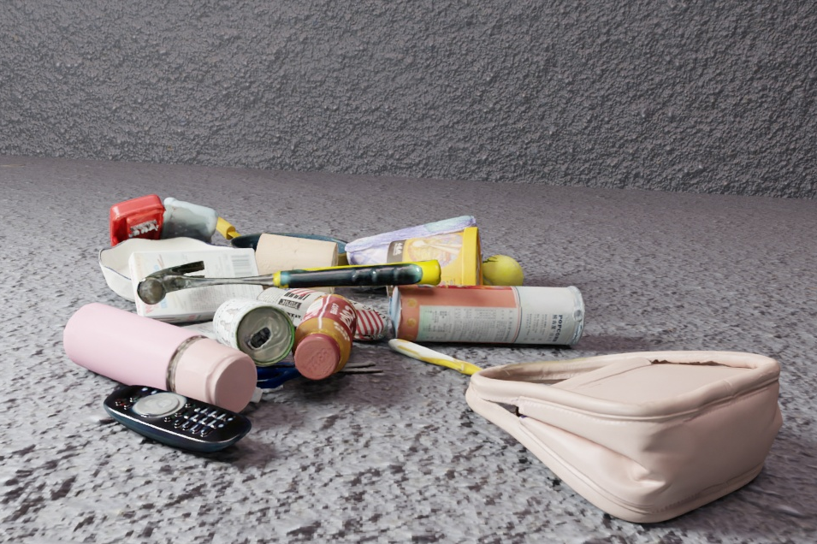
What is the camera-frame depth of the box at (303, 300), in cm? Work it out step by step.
Edges: (258, 296), (390, 329)
Actual size across the view ~ 16.2 cm
Size in pixels = sqrt((390 - 258)**2 + (329 - 296)**2) = 136 px
Focal length ~ 790 px
Depth = focal length * actual size / size in pixels = 790 * 16.2 / 136 = 94.1 cm
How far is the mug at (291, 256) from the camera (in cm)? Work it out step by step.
Edges: (254, 254), (336, 244)
Actual size across the view ~ 11.6 cm
Size in pixels = sqrt((336 - 254)**2 + (254 - 244)**2) = 83 px
Depth = focal length * actual size / size in pixels = 790 * 11.6 / 83 = 110.4 cm
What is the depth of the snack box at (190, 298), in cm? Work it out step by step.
Edges: (134, 291), (262, 288)
Actual size across the view ~ 15.5 cm
Size in pixels = sqrt((262 - 134)**2 + (291 - 288)**2) = 128 px
Depth = focal length * actual size / size in pixels = 790 * 15.5 / 128 = 95.7 cm
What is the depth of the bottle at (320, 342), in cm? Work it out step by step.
Edges: (332, 294), (314, 380)
Actual size across the view ~ 8.7 cm
Size in pixels = sqrt((332 - 314)**2 + (380 - 294)**2) = 88 px
Depth = focal length * actual size / size in pixels = 790 * 8.7 / 88 = 78.1 cm
